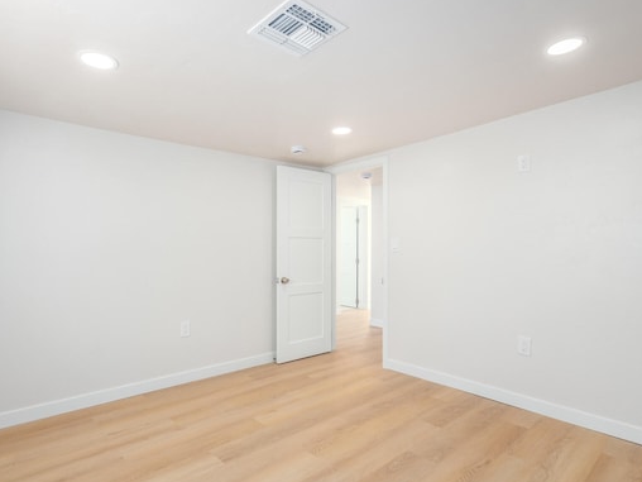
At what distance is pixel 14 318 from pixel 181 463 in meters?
1.64

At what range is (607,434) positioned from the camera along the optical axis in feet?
8.37

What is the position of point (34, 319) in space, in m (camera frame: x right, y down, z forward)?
(-2.13, 0.58, 2.55)

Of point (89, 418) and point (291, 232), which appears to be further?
point (291, 232)

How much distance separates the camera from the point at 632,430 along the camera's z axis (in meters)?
2.47

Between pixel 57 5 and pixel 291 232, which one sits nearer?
pixel 57 5

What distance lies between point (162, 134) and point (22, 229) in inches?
51.5

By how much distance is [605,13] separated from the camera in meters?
1.69

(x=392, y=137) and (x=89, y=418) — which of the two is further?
(x=392, y=137)

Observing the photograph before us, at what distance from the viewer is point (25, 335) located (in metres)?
2.51

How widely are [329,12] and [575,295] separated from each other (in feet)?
8.16

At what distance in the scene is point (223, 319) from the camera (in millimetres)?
3656

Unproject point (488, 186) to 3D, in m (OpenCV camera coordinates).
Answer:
(1.38, -0.45, 3.17)

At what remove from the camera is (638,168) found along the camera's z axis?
2492mm

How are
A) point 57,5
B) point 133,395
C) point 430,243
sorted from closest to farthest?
point 57,5, point 133,395, point 430,243

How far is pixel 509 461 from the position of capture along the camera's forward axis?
2212 mm

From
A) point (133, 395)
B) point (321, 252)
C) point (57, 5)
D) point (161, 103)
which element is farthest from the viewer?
point (321, 252)

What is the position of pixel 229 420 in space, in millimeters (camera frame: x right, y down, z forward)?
(-676, 1313, 2614)

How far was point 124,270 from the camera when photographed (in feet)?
9.85

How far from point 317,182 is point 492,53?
2549 millimetres

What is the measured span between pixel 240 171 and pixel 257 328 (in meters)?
1.70

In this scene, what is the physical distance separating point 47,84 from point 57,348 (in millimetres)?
1900

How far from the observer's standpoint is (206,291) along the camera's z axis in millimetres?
3531
